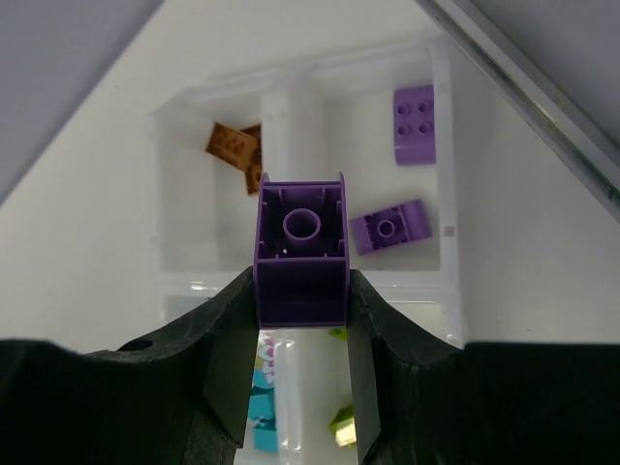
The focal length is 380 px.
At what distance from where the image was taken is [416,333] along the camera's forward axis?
8.4 cm

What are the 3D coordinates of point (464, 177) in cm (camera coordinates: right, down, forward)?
(11.6, -4.2, 30.1)

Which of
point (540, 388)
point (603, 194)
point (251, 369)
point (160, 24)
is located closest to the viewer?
point (540, 388)

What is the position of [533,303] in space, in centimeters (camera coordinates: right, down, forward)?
(16.3, 5.5, 28.5)

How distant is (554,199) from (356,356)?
0.251 m

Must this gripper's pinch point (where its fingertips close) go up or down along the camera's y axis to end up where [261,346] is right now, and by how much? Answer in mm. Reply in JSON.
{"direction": "down", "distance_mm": 80}

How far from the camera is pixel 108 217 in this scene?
1.420 feet

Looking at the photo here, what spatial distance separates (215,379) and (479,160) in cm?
27.6

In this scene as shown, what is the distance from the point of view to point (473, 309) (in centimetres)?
30.0

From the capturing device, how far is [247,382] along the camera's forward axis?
117 mm

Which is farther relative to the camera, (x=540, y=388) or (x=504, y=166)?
(x=504, y=166)

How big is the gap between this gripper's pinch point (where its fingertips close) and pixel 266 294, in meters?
0.016

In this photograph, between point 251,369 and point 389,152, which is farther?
point 389,152

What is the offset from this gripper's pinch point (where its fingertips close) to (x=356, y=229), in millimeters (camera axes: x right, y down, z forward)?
(36, -20, 162)

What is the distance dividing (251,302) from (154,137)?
9.55 inches

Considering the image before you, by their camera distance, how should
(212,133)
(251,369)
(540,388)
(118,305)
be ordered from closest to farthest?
(540,388) < (251,369) < (212,133) < (118,305)

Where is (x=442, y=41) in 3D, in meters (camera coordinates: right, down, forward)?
(0.084, -0.128, 0.256)

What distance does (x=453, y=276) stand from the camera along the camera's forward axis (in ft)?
0.750

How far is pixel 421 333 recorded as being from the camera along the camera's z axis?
8.5 centimetres

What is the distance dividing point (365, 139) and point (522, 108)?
0.402 ft

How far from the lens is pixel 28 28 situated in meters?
0.349

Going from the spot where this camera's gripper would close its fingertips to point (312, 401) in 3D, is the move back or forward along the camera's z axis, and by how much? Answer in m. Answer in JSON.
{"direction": "forward", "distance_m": 0.142}

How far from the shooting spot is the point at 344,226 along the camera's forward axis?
0.460 ft

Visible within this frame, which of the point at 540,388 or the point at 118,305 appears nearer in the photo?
the point at 540,388

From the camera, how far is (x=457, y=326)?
230 millimetres

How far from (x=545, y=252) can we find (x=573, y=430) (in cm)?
29.4

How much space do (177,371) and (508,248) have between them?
285mm
